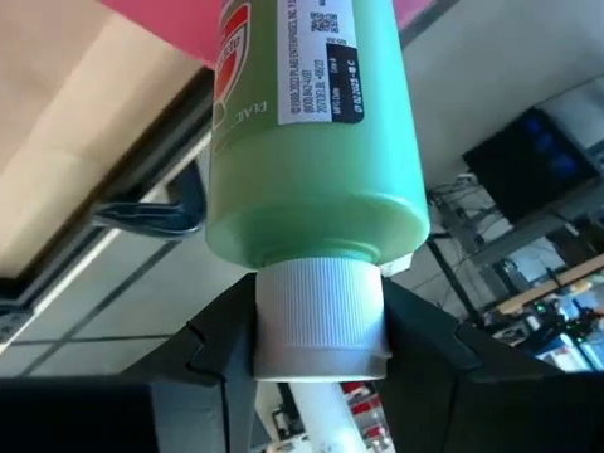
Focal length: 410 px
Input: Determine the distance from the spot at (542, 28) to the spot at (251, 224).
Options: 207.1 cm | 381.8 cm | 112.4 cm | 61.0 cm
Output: 207.1 cm
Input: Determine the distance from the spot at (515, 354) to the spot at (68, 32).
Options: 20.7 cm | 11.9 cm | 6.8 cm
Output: 20.7 cm
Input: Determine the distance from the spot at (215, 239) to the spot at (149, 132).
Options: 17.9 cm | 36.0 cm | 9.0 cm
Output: 17.9 cm
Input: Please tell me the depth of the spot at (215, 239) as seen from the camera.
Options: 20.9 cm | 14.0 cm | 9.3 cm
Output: 9.3 cm
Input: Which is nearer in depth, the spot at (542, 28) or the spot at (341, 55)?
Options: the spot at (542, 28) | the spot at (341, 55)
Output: the spot at (341, 55)
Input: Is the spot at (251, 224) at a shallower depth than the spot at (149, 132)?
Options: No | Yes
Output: Yes
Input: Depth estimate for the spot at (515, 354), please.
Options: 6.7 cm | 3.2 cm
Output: 6.7 cm
